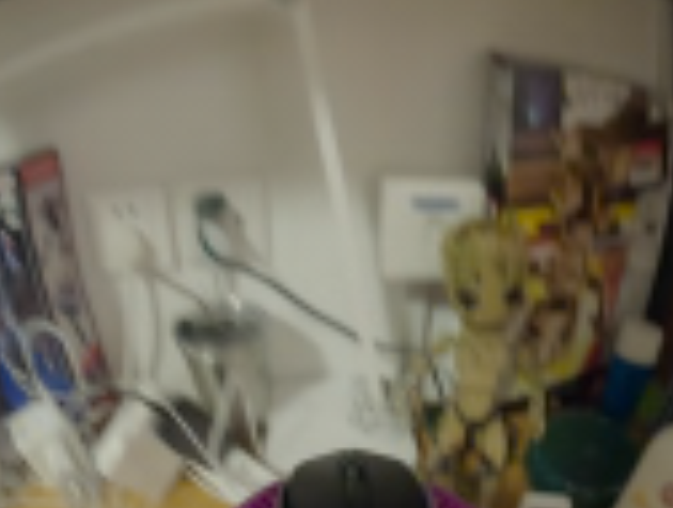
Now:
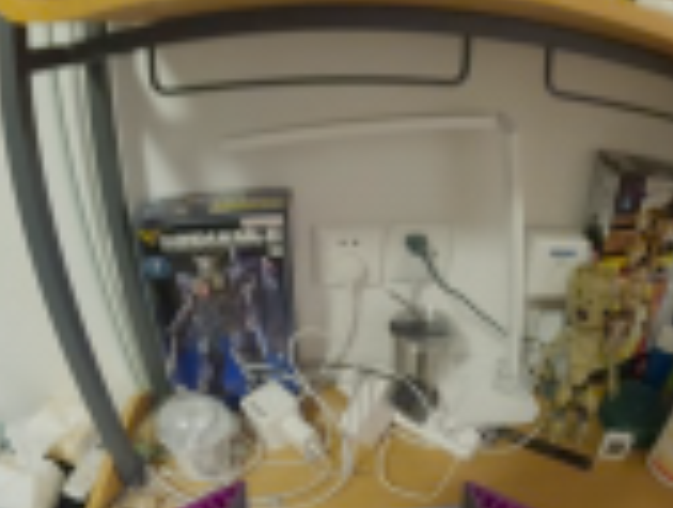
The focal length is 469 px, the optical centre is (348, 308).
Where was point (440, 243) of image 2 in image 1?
[247, 205]
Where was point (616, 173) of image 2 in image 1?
[511, 71]
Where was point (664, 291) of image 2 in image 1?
[624, 265]
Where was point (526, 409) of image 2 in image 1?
[394, 452]
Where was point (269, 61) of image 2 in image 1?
[33, 0]
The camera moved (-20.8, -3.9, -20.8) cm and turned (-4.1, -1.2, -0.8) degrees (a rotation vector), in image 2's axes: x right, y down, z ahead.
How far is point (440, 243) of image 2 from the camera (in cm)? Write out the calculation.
In image 1: (247, 205)
Lens distortion: small
Without the rotation = (247, 205) rotated by (4.1, 1.2, 0.8) degrees = (257, 168)
Disparity in x = 257 - 440 = -183 px
Pixels from centre = 257 - 348 = -91 px
Depth = (focal length * move right - pixels from centre * move ahead) / disparity = (469 * (-20.8) - (-91) * (-20.8)) / (-183) = (-9755.2 - 1892.8) / (-183) = -11648 / (-183) = 63.7 cm
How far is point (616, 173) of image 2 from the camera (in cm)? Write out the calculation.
In image 1: (511, 71)
Lens distortion: too large to triangulate
Depth by eye ~ 51.4 cm
